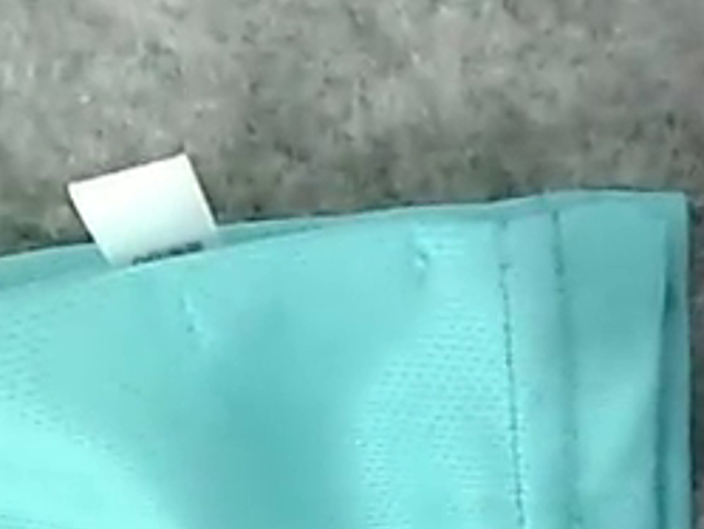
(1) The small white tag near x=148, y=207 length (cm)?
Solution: 1.6 centimeters
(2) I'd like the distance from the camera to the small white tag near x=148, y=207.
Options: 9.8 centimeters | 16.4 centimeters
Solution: 16.4 centimeters
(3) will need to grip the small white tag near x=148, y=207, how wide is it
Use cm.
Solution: 1.1 centimeters
